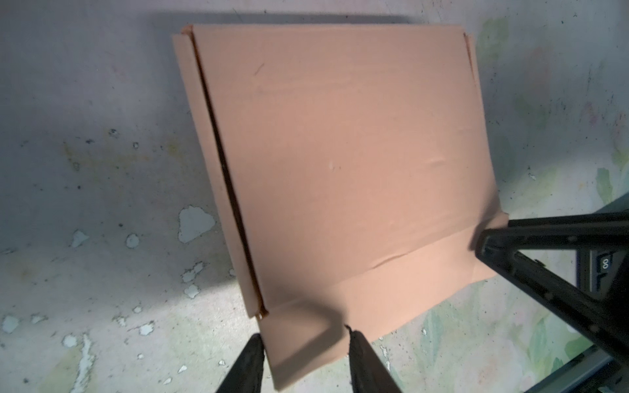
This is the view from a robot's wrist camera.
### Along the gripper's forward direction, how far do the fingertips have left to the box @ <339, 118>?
1.7 inches along the approach axis.

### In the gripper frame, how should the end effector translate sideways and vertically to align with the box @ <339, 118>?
It's 0.6 inches to the right and 3.1 inches up in the gripper's frame.

